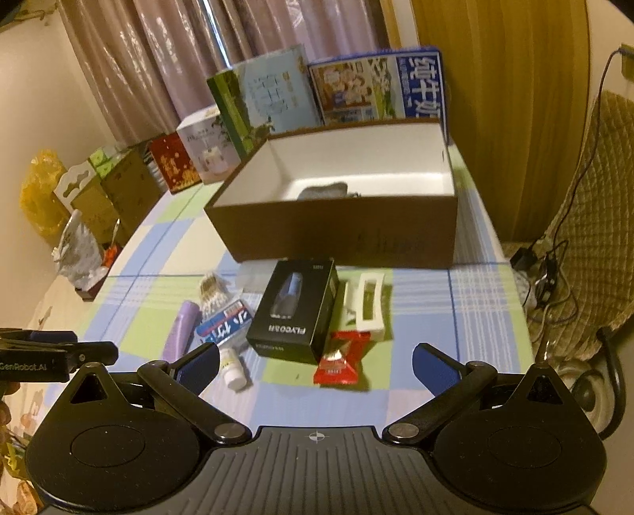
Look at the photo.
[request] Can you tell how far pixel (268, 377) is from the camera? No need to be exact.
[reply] About 33 centimetres.
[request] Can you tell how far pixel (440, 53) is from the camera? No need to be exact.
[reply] About 42 centimetres.
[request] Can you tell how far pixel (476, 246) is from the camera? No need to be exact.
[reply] About 38 centimetres.
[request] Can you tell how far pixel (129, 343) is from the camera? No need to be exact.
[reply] About 43 centimetres.
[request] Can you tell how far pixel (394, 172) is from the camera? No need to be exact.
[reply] About 54 centimetres.
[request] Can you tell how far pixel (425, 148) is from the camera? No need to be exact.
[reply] About 48 centimetres.
